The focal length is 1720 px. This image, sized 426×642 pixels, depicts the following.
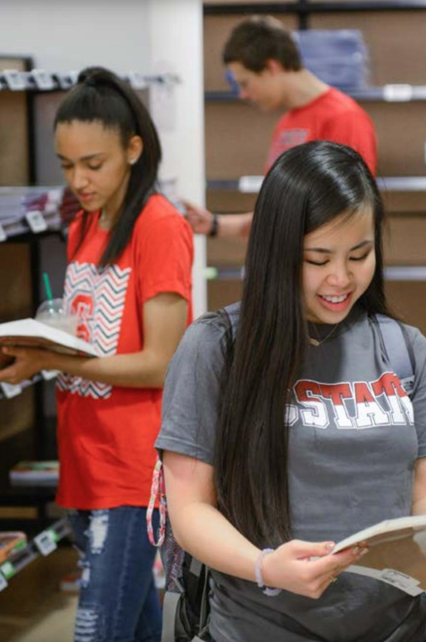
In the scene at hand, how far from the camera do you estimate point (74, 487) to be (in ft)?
12.6

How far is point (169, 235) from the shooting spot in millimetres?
3726

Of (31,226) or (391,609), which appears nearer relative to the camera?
(391,609)

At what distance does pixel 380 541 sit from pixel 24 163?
3982 mm

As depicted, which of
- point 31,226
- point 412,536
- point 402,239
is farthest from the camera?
point 402,239

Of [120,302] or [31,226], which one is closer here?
[120,302]

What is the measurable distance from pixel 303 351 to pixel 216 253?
656cm

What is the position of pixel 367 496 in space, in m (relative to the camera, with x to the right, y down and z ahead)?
(0.21, 0.24, 2.37)

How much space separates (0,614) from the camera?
5.73 meters

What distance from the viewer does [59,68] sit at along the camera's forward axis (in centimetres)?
683

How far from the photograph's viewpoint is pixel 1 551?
4.66 meters

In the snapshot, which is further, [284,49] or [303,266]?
[284,49]

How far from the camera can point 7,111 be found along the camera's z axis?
18.9ft

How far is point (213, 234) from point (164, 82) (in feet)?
1.93

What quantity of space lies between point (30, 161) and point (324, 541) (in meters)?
3.86

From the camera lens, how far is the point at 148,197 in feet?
12.7

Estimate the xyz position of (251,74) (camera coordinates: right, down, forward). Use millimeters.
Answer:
(146, -928, 6485)

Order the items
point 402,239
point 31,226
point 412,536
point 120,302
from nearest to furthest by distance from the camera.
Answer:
point 412,536
point 120,302
point 31,226
point 402,239

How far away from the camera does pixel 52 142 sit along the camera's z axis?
5991mm

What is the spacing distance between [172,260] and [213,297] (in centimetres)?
519

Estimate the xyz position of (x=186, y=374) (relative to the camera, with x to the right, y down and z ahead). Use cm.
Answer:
(-4, 7, 238)

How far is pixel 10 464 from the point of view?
5604 millimetres

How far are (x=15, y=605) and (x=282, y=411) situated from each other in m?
3.69
